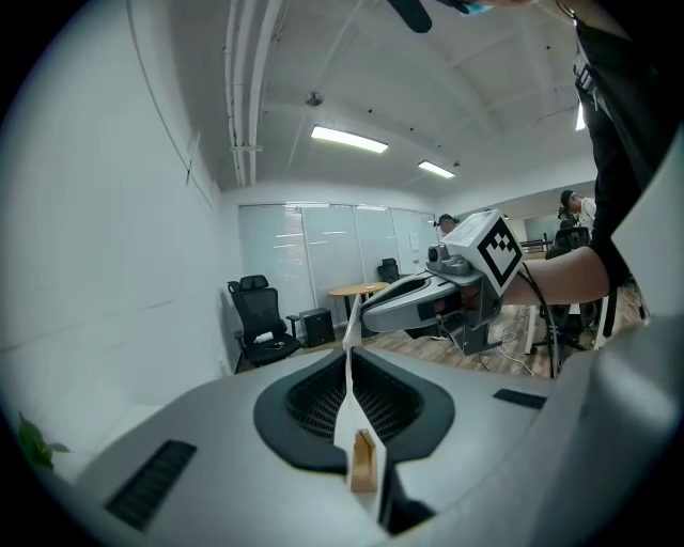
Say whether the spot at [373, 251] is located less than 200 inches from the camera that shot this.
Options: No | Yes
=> Yes
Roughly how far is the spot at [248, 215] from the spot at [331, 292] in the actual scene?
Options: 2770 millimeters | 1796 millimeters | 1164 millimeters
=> 1796 millimeters
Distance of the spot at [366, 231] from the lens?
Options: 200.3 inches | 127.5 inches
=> 127.5 inches
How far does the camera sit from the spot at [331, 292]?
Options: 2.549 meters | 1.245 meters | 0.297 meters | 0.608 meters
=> 2.549 meters
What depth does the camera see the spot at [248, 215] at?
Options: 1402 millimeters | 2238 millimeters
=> 2238 millimeters
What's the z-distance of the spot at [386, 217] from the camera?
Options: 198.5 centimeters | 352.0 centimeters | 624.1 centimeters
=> 352.0 centimeters
